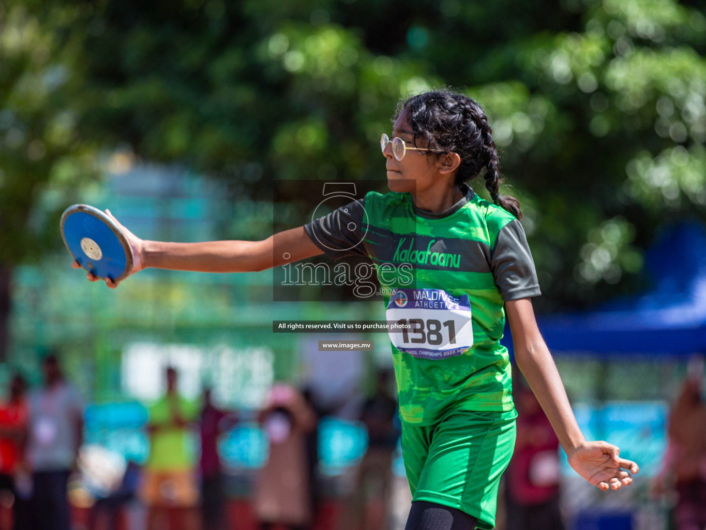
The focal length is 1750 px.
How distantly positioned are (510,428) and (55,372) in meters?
13.2

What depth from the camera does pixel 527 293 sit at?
5475 mm

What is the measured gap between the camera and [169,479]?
18.6m

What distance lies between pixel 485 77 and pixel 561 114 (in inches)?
27.4

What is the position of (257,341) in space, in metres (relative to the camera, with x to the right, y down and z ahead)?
(-1.79, 1.42, 32.74)

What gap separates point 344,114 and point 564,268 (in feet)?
7.90

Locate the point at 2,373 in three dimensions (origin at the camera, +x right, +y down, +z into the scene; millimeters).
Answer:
(-5983, 1860, 29956)

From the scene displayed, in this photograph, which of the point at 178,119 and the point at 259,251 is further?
the point at 178,119

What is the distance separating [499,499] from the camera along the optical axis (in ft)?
67.2

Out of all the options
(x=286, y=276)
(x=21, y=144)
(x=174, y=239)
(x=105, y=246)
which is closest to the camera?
(x=105, y=246)

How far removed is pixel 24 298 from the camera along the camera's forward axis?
116ft

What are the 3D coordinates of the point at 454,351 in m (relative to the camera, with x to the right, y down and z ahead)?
(0.32, 0.27, 5.50)

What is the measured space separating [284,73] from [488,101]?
217cm

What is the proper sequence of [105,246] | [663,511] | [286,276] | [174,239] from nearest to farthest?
[105,246] → [286,276] → [663,511] → [174,239]

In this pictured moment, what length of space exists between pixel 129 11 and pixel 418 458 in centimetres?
1248

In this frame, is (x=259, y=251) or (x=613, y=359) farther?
(x=613, y=359)

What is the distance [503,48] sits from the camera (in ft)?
48.1

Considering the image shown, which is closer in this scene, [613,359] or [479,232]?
[479,232]

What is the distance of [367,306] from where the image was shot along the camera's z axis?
2270 cm

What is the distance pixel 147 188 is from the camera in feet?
199

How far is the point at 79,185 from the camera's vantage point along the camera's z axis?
25.2 meters

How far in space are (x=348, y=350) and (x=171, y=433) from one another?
12.2m

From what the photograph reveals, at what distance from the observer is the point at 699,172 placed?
14.5 metres
